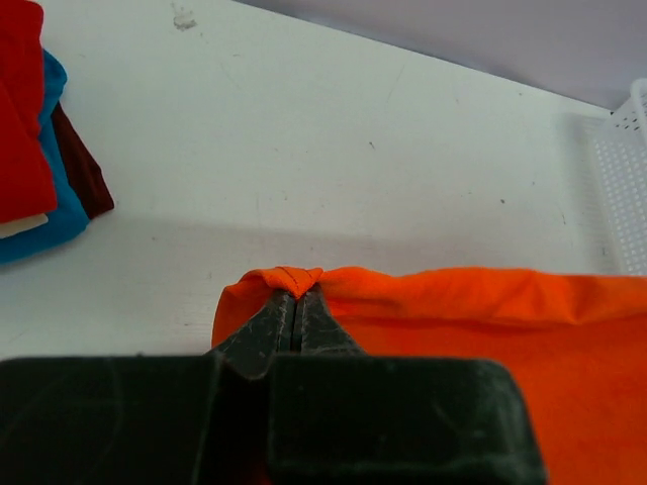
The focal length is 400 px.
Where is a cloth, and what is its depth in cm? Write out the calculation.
Pixel: (86, 181)
Edge pixels: (53, 112), (103, 213)
Span in pixels = √((103 − 53)² + (213 − 112)²) = 113 px
Actual span ≈ 10.8 cm
Distance = focal length × actual span / span in pixels = 400 × 10.8 / 113 = 38.2 cm
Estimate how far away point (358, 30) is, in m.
0.550
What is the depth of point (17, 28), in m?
0.293
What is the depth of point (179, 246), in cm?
39.3
